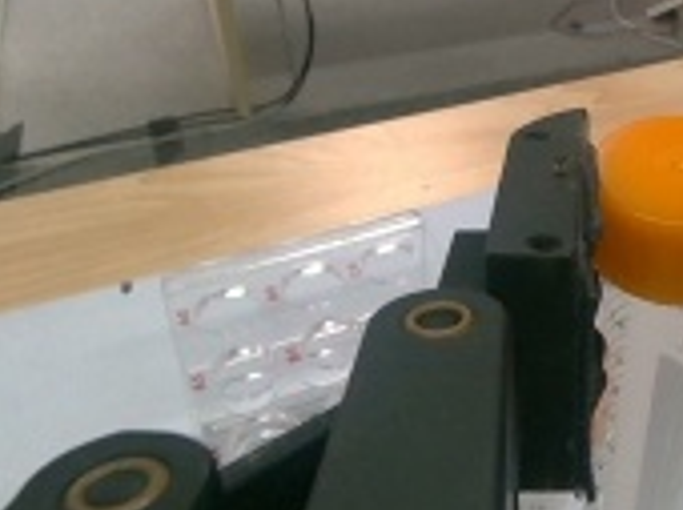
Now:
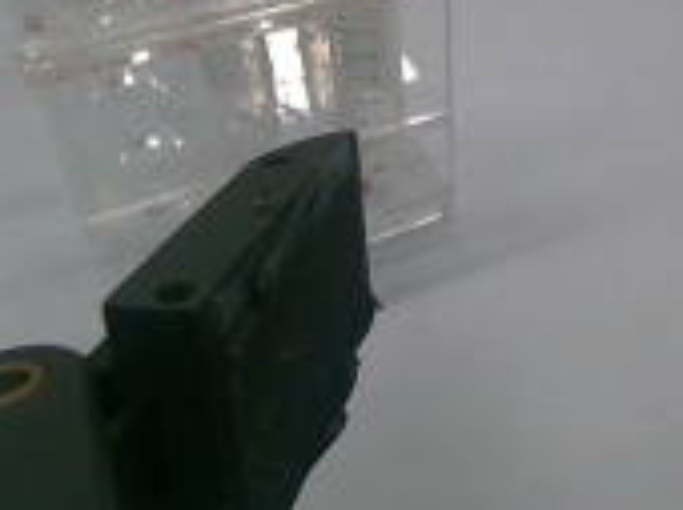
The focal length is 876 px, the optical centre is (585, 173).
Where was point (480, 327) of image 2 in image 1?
out of view
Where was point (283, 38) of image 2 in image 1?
out of view
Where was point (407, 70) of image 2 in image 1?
out of view
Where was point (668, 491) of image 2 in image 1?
out of view
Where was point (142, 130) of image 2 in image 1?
out of view
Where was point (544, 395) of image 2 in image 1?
out of view
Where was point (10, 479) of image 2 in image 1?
on the gripper
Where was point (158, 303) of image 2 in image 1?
on the gripper
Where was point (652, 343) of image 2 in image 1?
out of view
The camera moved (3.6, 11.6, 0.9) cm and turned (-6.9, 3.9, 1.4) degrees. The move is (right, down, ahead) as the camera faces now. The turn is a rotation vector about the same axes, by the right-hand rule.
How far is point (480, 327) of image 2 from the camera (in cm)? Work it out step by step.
Match in image 1: out of view, so can't triangulate
Estimated depth ≈ 20.2 cm
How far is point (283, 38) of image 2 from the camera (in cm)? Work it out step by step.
Match in image 1: out of view, so can't triangulate
Estimated depth ≈ 17.7 cm
